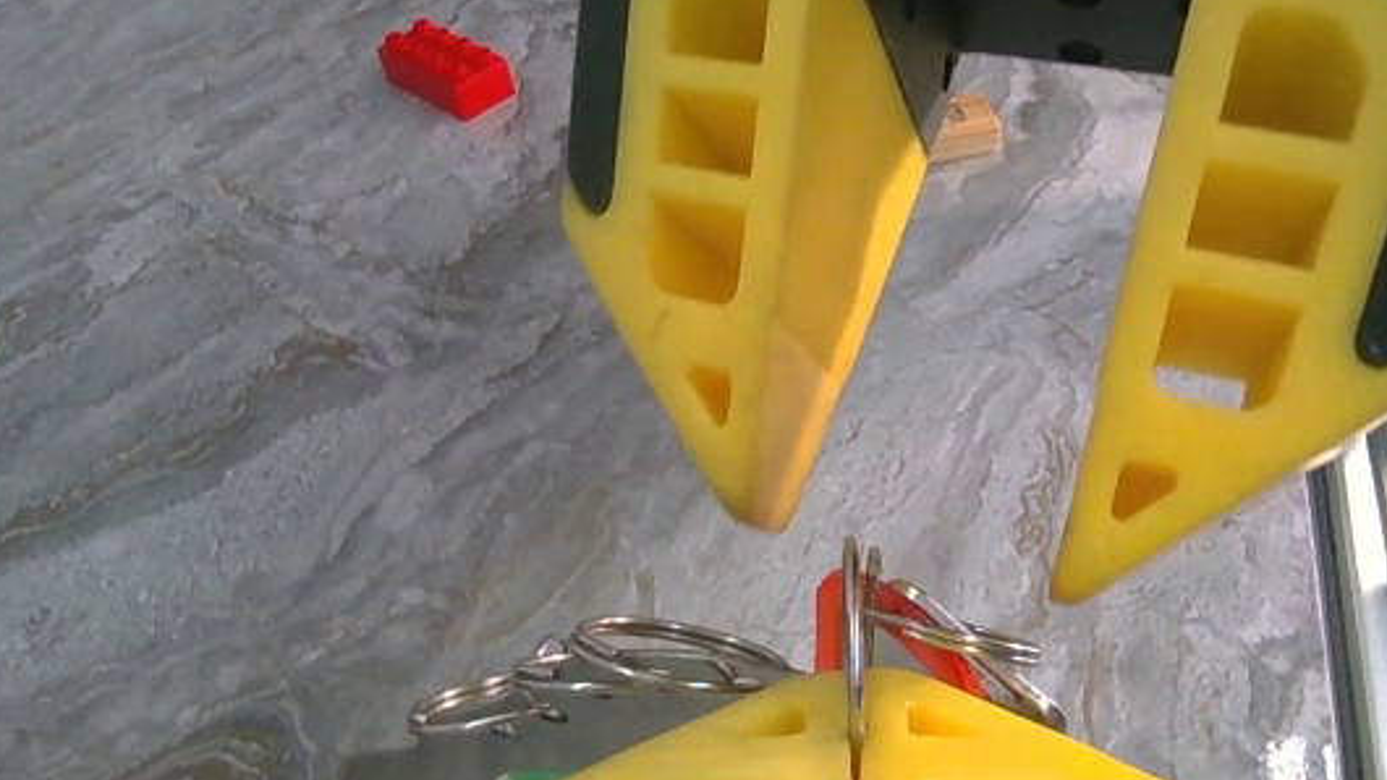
need distance the red block @ column 435, row 64 to the small wooden block @ column 969, row 134
Answer in a sentence.
Answer: In the real scene, the red block @ column 435, row 64 and the small wooden block @ column 969, row 134 are separated by 0.254 m, point to point.
Not the length, the width: how wide is the red block @ column 435, row 64? Answer in a sentence.
Answer: The real-world width of the red block @ column 435, row 64 is close to 0.035 m.
So how long's the red block @ column 435, row 64? Answer in a sentence.
Answer: Lengthwise, the red block @ column 435, row 64 comes in at around 0.067 m.
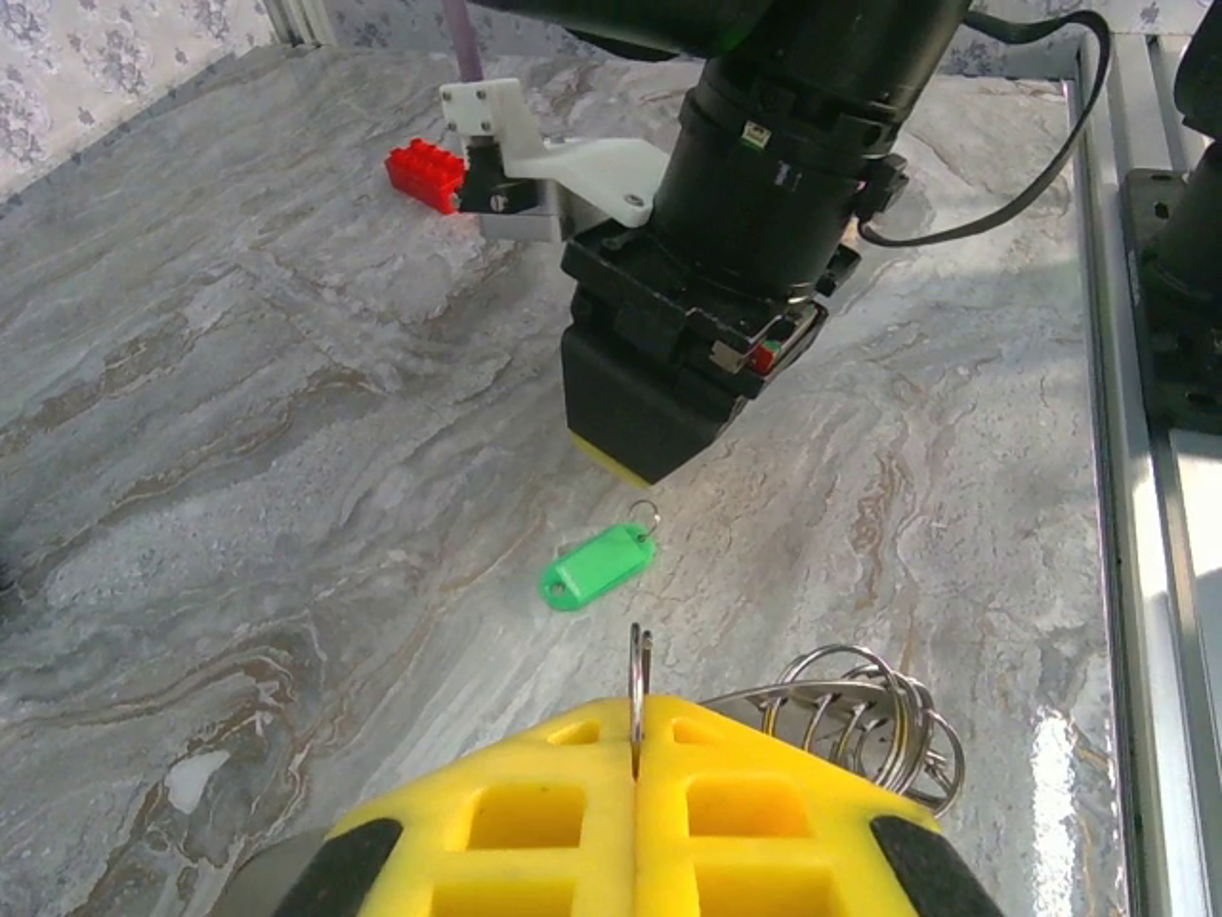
need distance the red block @ column 422, row 170 to the green-tagged key @ column 604, row 562
Answer in a sentence.
Answer: In the real scene, the red block @ column 422, row 170 and the green-tagged key @ column 604, row 562 are separated by 0.315 m, point to point.
Not the length, the width: how wide is the green-tagged key @ column 604, row 562? Answer in a sentence.
Answer: The real-world width of the green-tagged key @ column 604, row 562 is close to 0.021 m.
So how long's the green-tagged key @ column 604, row 562? Answer in a sentence.
Answer: Lengthwise, the green-tagged key @ column 604, row 562 comes in at around 0.048 m.
